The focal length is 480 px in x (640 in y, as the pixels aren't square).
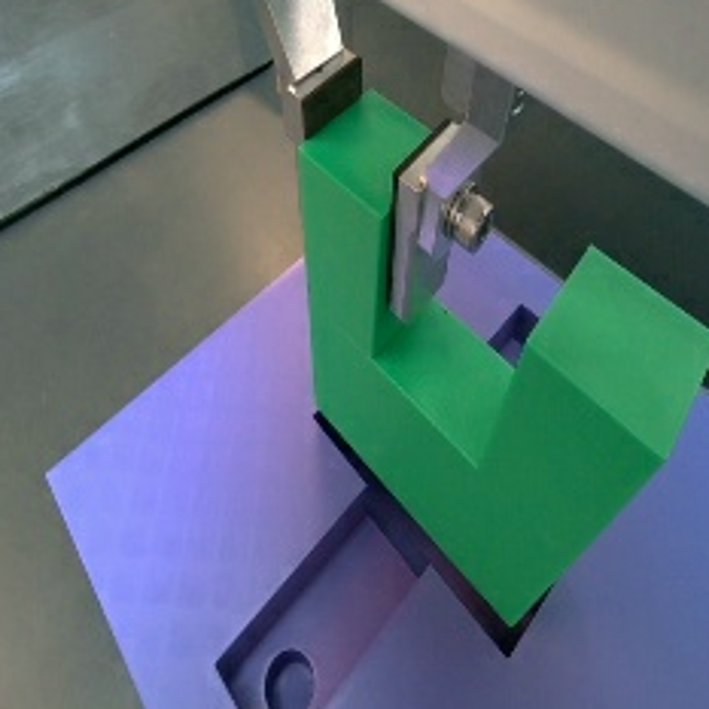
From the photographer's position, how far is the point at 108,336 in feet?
1.01

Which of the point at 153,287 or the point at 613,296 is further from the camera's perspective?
the point at 153,287

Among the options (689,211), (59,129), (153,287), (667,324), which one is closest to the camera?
(667,324)

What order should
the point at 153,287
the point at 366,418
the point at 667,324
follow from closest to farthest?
the point at 667,324 → the point at 366,418 → the point at 153,287

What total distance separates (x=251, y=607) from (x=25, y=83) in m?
0.37

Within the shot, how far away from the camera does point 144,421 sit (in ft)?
0.69

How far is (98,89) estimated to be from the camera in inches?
15.36

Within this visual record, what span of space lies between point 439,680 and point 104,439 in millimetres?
156

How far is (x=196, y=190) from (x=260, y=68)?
0.14 metres

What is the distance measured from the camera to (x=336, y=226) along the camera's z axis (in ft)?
0.43

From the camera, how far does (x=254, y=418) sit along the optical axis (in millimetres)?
212

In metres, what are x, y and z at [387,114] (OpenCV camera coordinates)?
(0.010, -0.051, 0.134)

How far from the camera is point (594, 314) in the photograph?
0.10 metres

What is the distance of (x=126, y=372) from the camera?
11.53 inches

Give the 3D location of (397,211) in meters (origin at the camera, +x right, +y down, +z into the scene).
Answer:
(0.011, -0.027, 0.119)

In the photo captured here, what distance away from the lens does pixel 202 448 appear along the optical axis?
205 millimetres

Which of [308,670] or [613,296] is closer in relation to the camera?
[613,296]

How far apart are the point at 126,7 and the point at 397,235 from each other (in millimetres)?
405

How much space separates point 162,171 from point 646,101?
39.2cm

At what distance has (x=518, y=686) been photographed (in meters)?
0.16

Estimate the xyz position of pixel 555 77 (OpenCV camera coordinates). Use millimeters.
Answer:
(30, -31, 70)

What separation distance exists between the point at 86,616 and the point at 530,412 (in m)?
0.22

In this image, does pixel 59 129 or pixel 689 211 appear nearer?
pixel 689 211
